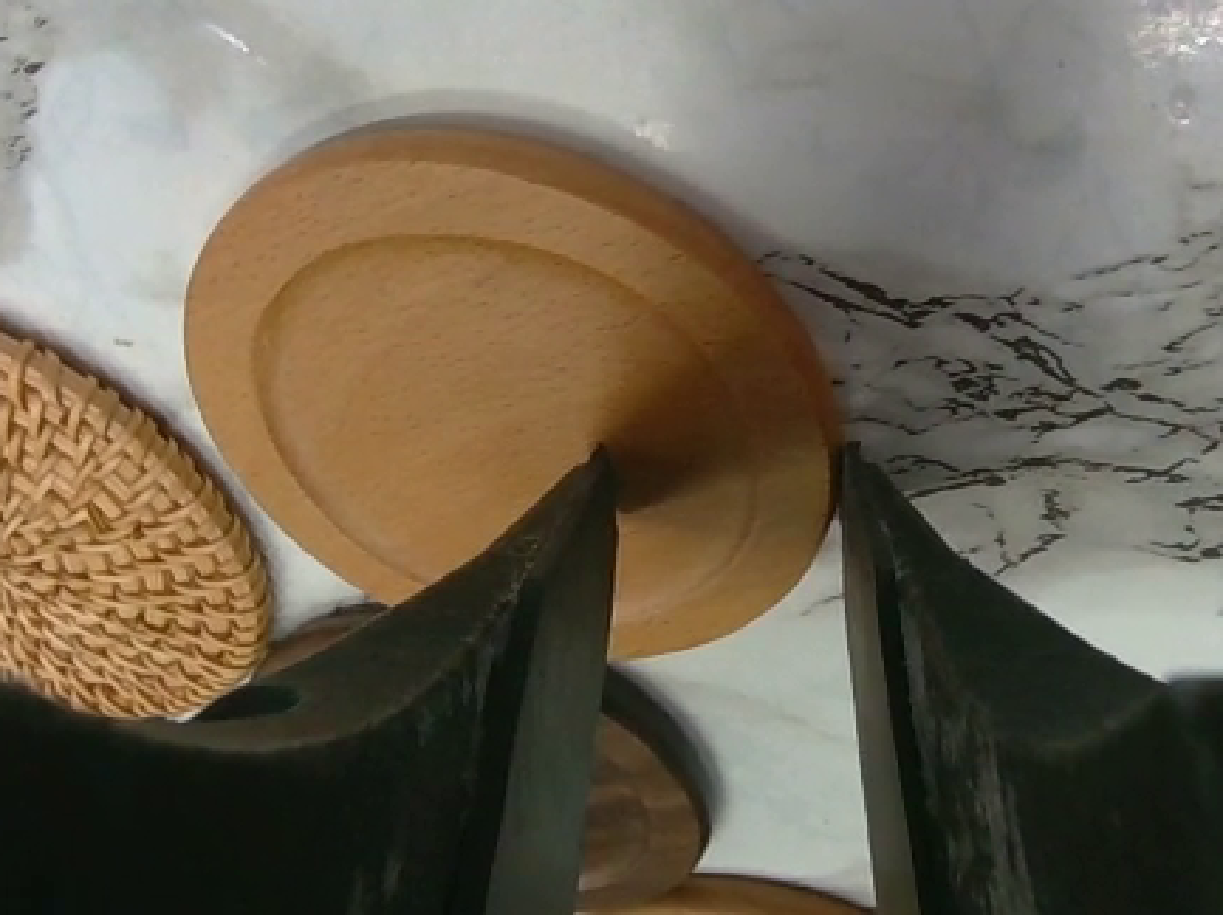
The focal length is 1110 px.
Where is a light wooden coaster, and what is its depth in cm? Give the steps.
Position in the image: (436, 317)
Opposite edges: (188, 305), (828, 459)
Apparent size = √((828 − 188)² + (459 − 305)²) = 658 px
Physical size ≈ 8.7 cm
Distance = focal length × physical size ÷ apparent size = 1110 × 8.7 ÷ 658 = 14.7 cm
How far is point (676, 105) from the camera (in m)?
0.12
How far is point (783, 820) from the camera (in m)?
0.21
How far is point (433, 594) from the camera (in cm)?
10.0
